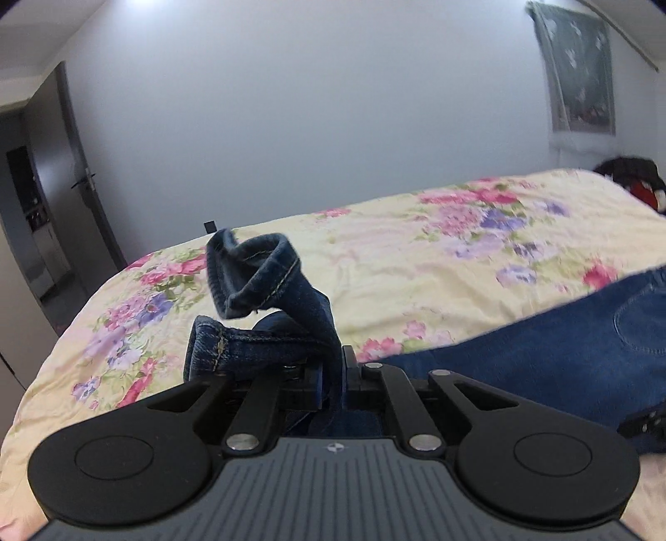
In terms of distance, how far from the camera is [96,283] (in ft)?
6.559

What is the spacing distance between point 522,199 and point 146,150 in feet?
6.908

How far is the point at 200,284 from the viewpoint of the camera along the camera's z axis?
2.143ft

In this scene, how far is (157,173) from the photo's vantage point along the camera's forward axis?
1758 mm

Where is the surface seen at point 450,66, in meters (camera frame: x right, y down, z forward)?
(0.705, -1.287, 1.471)

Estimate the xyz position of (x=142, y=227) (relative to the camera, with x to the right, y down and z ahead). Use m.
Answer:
(-1.410, -0.371, 1.941)

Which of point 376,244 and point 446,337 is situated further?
point 376,244

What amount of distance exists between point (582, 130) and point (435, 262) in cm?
232.7

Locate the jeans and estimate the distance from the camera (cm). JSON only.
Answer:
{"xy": [562, 354], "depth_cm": 29.8}

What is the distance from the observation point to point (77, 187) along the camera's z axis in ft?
4.981

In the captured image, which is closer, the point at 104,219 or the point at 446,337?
the point at 446,337

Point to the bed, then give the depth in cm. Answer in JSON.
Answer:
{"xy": [416, 266], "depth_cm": 54.4}

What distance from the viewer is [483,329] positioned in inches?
14.97

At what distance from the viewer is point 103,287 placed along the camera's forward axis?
29.52 inches

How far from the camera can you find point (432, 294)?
18.49 inches

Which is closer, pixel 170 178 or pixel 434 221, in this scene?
pixel 434 221

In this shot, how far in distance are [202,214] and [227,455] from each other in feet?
6.900

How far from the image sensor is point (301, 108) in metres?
1.607

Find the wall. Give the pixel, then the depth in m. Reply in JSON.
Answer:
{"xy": [312, 117], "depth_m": 1.636}

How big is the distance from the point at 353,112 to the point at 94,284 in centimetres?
236.3
